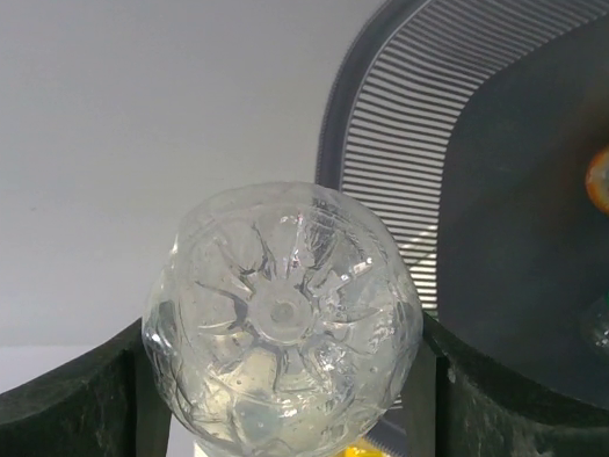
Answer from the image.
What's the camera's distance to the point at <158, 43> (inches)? About 14.8 in
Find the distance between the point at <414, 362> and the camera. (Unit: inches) About 4.6 in
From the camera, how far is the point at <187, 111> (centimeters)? About 44.3 cm
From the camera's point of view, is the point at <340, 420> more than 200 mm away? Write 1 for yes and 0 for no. 0
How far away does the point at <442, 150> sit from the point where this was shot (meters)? About 0.373 m
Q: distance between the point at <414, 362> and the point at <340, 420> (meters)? About 0.022 m
